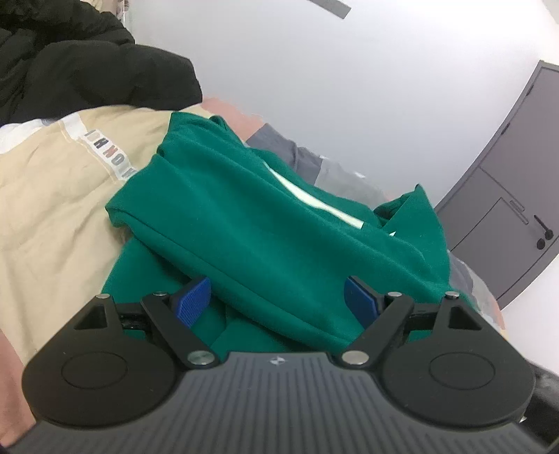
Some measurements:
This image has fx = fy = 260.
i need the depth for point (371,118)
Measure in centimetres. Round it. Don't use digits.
One hundred thirty-nine centimetres.
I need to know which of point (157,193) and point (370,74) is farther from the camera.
Point (370,74).
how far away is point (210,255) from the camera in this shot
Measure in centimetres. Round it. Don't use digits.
Eighteen centimetres.
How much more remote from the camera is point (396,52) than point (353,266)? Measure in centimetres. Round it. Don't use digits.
Ninety centimetres.
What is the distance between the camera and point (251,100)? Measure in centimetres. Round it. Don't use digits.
One hundred thirty-six centimetres.
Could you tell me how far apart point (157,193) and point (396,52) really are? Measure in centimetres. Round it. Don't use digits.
One hundred fifty centimetres.
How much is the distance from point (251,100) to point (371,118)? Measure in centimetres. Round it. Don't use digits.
Seventy-one centimetres.
